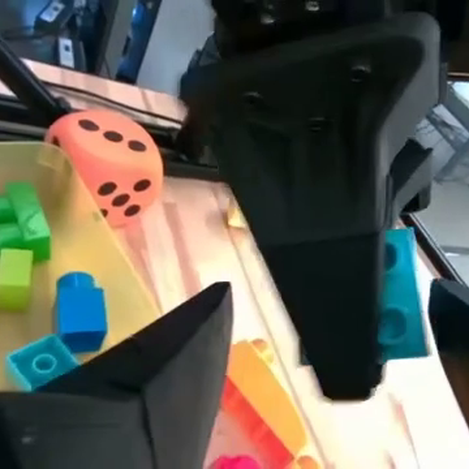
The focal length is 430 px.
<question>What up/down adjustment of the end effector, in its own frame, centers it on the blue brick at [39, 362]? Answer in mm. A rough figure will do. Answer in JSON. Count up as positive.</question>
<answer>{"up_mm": -121}</answer>
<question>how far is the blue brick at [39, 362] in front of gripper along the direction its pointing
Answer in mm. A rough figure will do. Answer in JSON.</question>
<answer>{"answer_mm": 131}</answer>
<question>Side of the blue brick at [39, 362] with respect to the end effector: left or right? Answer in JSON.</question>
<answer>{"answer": "left"}</answer>
